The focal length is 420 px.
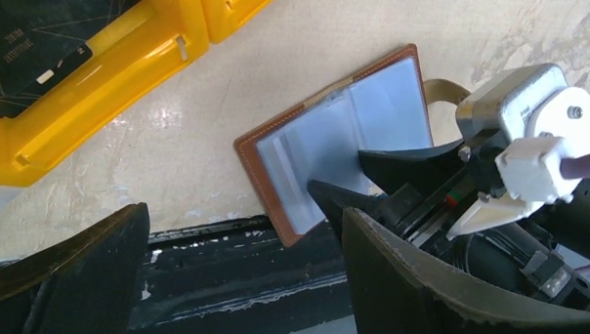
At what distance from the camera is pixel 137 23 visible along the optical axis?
22.0cm

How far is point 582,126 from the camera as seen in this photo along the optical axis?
0.558 ft

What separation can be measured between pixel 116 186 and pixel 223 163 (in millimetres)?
71

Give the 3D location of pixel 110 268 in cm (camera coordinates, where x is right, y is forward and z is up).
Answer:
(-4.8, 10.8, -2.6)

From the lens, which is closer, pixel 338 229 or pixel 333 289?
pixel 338 229

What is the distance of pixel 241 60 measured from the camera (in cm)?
26.6

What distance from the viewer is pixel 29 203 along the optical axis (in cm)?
23.7

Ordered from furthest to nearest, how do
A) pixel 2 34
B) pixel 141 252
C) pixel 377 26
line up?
pixel 377 26, pixel 2 34, pixel 141 252

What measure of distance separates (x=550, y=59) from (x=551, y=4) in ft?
0.185

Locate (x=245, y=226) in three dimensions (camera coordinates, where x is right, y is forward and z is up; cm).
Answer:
(-3.8, 32.0, -4.5)

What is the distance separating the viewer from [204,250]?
30.7cm

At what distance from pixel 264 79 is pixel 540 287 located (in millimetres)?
192

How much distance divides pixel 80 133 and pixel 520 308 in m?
0.195

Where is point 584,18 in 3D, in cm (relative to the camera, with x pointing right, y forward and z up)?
(28.7, 42.5, 14.8)

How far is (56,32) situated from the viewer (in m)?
0.194

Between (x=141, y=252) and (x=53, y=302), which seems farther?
(x=141, y=252)

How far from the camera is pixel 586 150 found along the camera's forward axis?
170 mm

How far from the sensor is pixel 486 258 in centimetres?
21.6

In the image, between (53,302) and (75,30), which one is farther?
(75,30)

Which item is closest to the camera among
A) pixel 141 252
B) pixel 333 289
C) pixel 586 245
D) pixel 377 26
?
pixel 141 252

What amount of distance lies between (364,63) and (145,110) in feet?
0.538

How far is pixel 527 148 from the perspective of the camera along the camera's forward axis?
0.149m

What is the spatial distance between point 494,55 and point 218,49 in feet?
0.855
